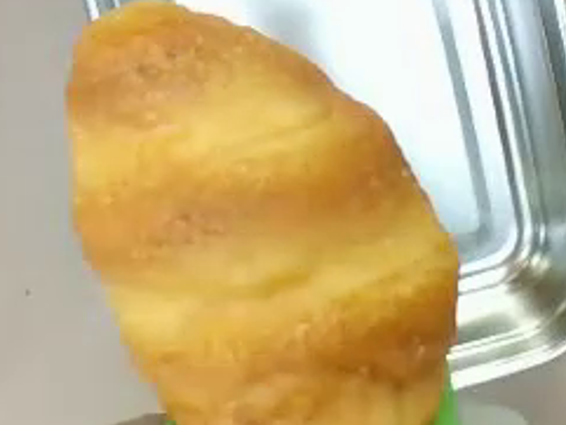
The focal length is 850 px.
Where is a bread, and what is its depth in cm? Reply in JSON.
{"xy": [273, 254], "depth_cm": 10.1}
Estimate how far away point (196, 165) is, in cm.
10.2
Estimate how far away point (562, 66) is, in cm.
22.6
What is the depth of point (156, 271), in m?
0.103
